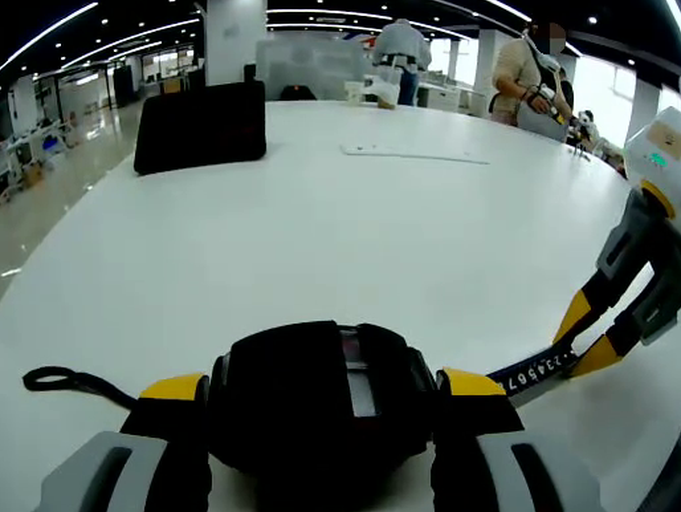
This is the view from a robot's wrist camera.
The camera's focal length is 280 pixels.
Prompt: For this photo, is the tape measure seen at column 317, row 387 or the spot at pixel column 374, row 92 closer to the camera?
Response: The tape measure seen at column 317, row 387 is in front.

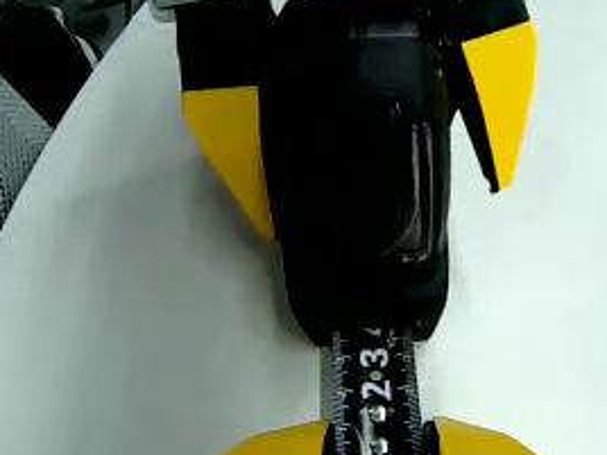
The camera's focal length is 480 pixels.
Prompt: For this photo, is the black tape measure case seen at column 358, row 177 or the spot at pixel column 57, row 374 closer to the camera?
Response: The black tape measure case seen at column 358, row 177 is in front.

